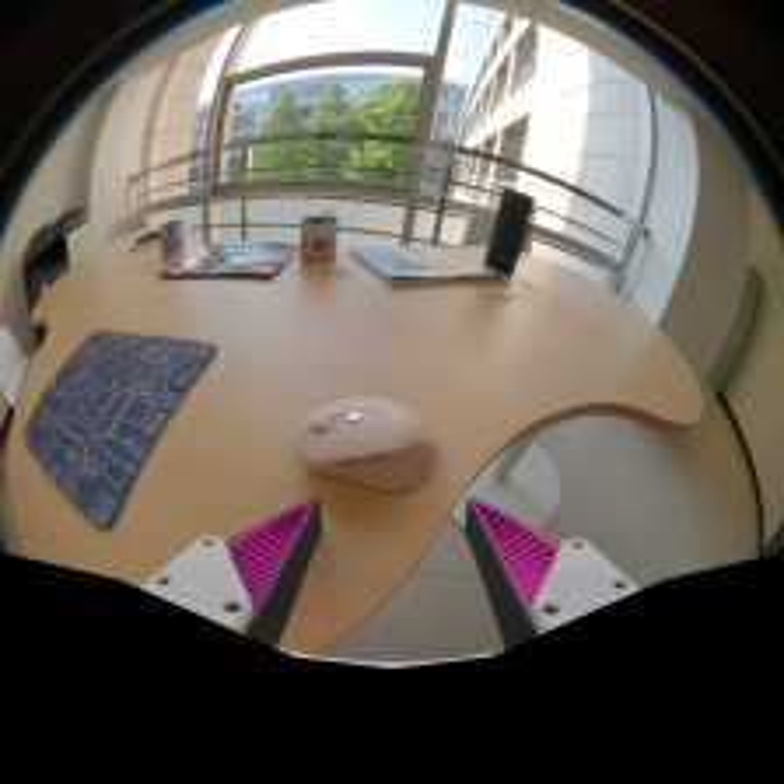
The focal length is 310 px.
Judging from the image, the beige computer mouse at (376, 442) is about 4 inches long.
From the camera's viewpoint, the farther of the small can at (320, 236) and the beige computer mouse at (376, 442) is the small can.
